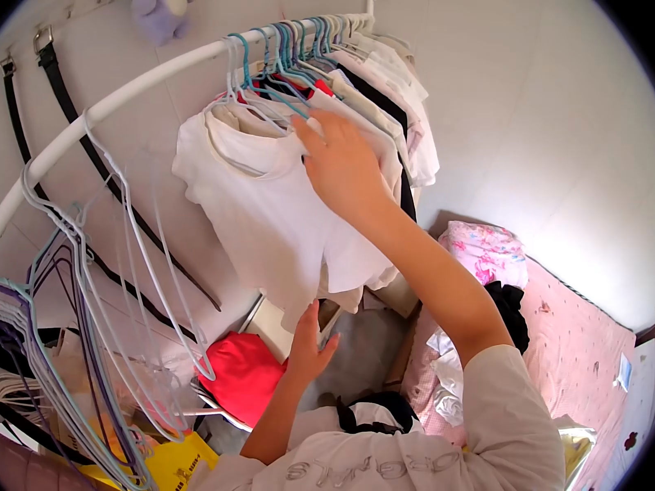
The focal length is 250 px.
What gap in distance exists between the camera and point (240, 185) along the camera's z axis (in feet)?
1.336

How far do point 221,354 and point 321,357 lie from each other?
65.4 centimetres

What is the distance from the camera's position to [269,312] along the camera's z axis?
1.116 meters

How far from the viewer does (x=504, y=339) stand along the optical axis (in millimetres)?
236

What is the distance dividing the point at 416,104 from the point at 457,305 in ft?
1.506

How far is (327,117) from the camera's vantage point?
9.50 inches

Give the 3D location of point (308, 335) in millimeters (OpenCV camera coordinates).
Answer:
(-30, 148, 395)

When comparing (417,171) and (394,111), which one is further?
(417,171)

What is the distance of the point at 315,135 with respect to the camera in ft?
0.801

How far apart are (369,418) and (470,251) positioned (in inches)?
31.20

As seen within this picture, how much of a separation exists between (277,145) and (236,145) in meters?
0.092

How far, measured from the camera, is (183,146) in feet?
1.392

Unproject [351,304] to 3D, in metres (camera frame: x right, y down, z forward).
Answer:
(0.059, 0.142, 0.594)

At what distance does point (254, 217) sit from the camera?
447 millimetres

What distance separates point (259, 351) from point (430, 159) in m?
0.902

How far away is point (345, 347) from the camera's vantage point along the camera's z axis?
1.281 m

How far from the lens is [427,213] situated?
1.222m

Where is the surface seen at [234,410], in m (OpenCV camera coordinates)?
(-0.323, 0.591, 0.712)

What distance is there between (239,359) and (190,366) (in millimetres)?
219
